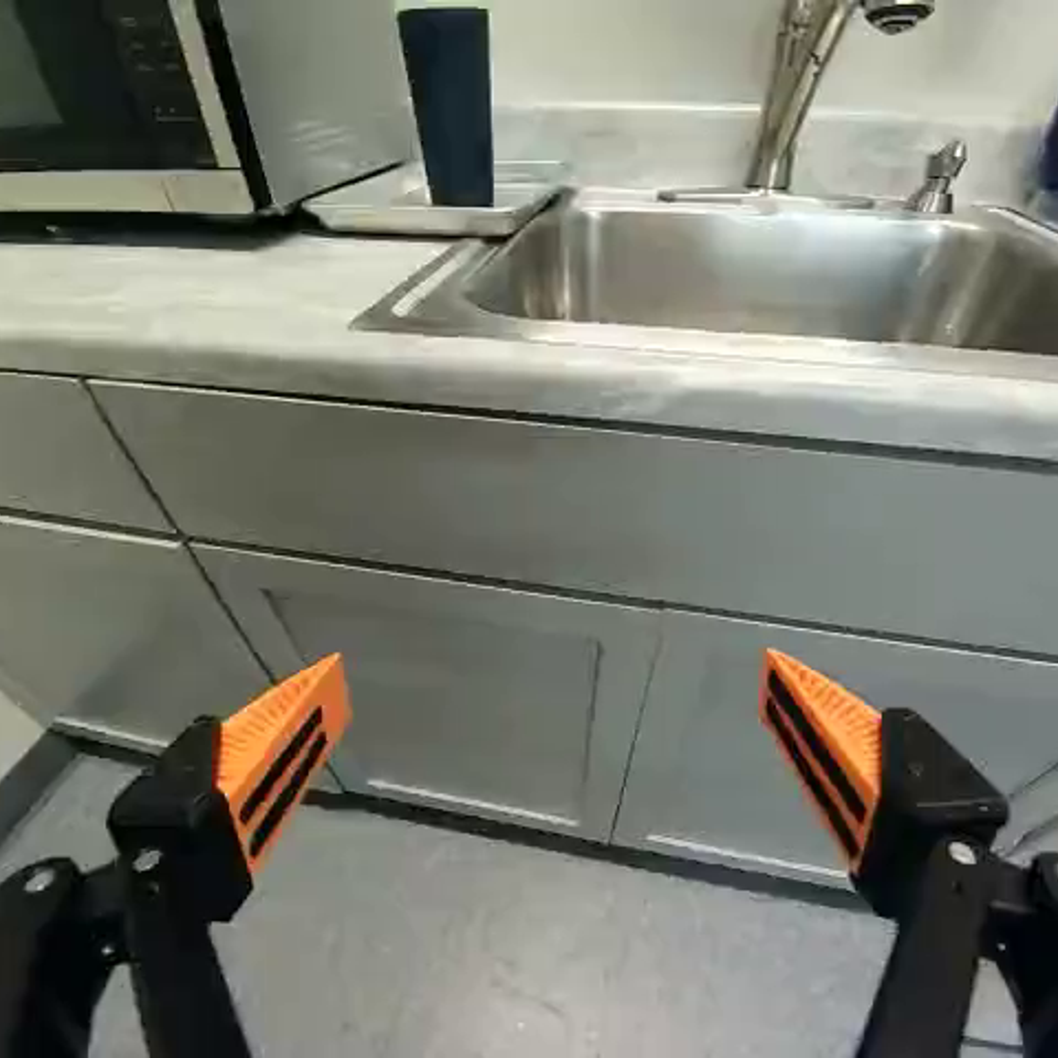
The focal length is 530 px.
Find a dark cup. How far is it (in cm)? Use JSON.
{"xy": [444, 38], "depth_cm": 47.4}
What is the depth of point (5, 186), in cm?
52.0
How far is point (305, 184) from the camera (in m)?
0.527
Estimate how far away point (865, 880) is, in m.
0.120
